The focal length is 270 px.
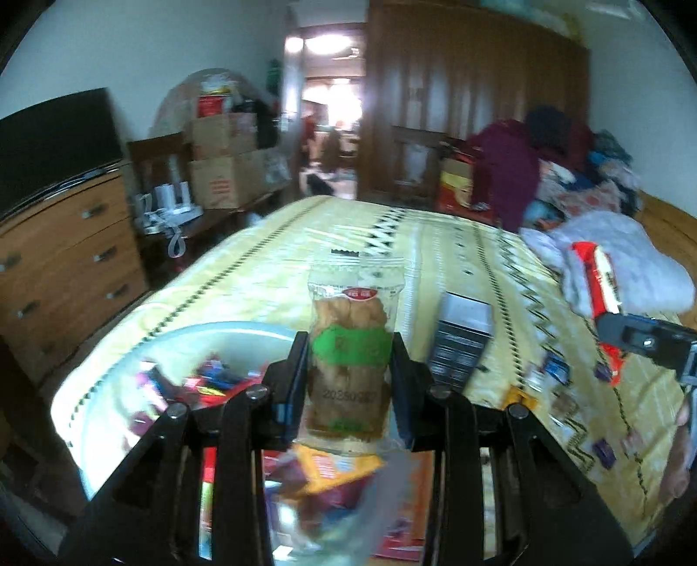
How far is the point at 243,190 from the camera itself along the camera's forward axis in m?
1.478

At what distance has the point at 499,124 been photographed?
1355 millimetres

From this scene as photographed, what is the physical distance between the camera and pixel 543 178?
4.026 ft

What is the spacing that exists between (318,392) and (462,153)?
5.606 feet

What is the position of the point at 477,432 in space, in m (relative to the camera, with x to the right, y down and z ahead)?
(0.035, 0.041, 0.056)

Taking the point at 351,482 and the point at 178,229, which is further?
the point at 178,229

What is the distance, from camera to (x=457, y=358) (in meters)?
0.285

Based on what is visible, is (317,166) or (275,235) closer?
(275,235)

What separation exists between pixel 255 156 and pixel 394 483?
179.9 centimetres

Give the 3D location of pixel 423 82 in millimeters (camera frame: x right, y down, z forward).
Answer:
(587, -1436, 1530)

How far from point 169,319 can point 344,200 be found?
978 millimetres

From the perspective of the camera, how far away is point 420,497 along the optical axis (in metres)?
0.182

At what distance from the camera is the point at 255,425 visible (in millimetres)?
66

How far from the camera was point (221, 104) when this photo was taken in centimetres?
132.0

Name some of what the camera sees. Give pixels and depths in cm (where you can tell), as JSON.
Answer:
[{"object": "snack-filled bowl", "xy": [109, 375]}, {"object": "bed", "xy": [436, 244], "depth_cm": 89.9}, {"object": "green-labelled pastry pack", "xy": [351, 348], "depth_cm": 10.0}]

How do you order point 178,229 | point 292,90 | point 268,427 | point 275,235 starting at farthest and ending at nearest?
point 292,90 > point 178,229 > point 275,235 > point 268,427

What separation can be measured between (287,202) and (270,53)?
1.565m

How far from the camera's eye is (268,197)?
1.808m
